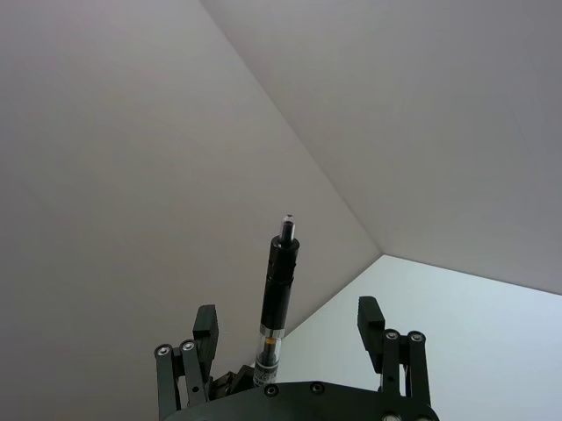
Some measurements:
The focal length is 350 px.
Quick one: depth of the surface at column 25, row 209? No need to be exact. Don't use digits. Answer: Sixty-three centimetres.
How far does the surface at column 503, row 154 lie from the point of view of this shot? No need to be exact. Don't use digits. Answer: Thirty-five centimetres.
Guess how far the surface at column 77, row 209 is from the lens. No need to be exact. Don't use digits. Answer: Sixty-five centimetres.
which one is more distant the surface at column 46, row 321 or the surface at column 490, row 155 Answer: The surface at column 46, row 321.
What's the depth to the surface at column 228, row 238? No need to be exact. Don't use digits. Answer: Seventy-four centimetres.
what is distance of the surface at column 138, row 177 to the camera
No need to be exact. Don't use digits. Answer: Sixty-eight centimetres.
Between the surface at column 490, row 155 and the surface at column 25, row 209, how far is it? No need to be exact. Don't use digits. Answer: Seventy-four centimetres.
